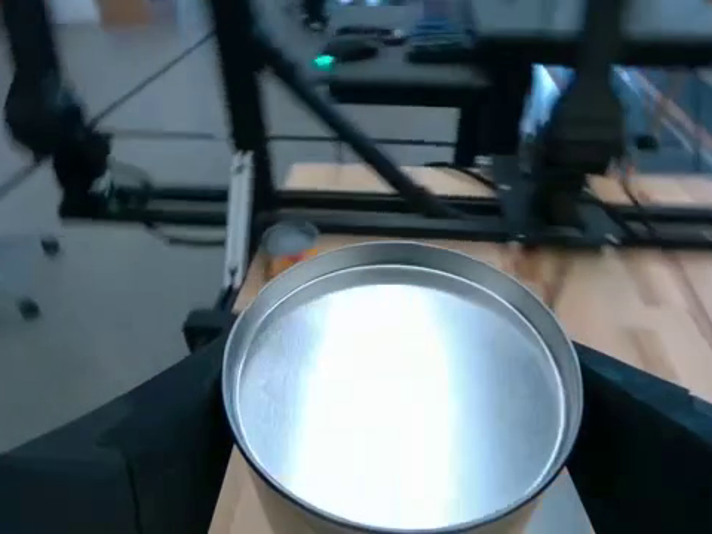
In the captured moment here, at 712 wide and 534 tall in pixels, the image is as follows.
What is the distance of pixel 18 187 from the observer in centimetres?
235.0

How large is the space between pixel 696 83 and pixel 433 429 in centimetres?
421.4

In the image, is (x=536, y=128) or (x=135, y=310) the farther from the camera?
(x=135, y=310)

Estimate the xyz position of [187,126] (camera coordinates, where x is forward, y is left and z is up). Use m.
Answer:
(2.903, 1.020, 0.847)

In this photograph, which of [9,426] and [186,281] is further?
[186,281]

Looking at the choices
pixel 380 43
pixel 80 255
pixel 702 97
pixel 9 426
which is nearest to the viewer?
pixel 380 43

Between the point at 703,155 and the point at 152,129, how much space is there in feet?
10.08

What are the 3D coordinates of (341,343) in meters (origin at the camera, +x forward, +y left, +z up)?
(0.111, 0.003, -0.018)

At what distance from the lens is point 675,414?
2.73 inches

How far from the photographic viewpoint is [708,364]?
443 mm

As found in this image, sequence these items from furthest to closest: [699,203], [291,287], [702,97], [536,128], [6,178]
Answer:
1. [702,97]
2. [6,178]
3. [699,203]
4. [536,128]
5. [291,287]

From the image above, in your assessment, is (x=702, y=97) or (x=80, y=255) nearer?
(x=80, y=255)

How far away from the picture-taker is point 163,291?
177.0cm

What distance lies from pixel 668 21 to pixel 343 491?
1045 mm

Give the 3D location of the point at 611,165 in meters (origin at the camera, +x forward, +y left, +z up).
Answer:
(0.516, -0.272, 0.108)

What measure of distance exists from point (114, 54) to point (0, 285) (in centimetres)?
300.1

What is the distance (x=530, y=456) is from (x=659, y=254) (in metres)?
0.58

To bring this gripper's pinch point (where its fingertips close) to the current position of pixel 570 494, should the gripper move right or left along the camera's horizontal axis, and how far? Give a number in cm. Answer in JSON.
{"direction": "right", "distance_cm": 14.7}

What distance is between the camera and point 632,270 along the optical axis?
54.7 cm

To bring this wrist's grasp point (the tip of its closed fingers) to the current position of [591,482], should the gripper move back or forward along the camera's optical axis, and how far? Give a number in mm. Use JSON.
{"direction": "back", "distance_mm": 21}

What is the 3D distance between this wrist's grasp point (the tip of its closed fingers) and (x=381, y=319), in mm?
11

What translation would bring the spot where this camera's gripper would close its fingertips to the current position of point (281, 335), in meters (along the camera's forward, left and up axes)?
(0.001, 0.026, 0.004)

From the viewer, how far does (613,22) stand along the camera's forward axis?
0.46 m

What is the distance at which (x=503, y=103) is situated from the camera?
2.905ft

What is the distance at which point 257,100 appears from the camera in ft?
1.66

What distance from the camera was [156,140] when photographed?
276.8 cm

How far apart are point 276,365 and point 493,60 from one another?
2.876ft
